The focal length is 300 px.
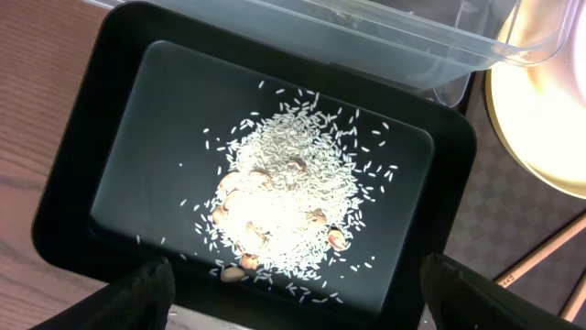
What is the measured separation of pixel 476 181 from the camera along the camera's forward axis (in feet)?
0.800

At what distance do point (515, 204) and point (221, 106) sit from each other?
25.5 centimetres

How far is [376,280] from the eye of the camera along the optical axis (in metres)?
0.241

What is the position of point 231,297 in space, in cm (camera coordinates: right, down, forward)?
(-4.9, 10.0, 22.6)

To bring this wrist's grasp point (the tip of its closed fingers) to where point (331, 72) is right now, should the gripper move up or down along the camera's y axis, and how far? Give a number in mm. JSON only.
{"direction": "up", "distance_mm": 99}

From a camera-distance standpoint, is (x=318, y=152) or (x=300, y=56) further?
(x=318, y=152)

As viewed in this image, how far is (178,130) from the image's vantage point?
236 mm

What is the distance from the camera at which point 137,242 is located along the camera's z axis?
9.26 inches

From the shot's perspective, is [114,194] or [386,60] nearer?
[386,60]

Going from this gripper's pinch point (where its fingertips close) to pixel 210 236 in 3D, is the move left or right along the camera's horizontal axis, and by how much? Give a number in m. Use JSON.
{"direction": "left", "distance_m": 0.067}

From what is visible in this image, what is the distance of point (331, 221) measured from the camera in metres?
0.239

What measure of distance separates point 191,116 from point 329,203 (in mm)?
129

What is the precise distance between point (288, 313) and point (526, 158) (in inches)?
8.99

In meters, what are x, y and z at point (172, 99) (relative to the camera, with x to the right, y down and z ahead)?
(-0.098, -0.053, 0.236)

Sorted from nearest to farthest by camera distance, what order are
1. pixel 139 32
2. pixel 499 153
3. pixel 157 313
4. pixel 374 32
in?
pixel 157 313 → pixel 374 32 → pixel 139 32 → pixel 499 153

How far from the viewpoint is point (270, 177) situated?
0.232 metres

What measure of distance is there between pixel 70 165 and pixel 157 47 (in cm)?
10.9

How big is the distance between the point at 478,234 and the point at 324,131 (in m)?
0.153

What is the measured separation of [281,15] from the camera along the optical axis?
0.565 feet

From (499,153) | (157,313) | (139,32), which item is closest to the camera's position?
(157,313)

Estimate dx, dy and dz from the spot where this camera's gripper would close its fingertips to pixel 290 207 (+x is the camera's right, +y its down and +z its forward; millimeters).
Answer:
(-3, -1, 139)

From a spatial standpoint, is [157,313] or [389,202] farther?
[389,202]

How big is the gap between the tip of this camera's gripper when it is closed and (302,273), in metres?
0.153

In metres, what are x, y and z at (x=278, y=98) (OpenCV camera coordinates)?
(-0.013, -0.054, 0.239)

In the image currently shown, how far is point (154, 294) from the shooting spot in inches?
3.27

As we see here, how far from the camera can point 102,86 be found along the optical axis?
20.8cm

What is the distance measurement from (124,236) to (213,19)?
7.03 inches
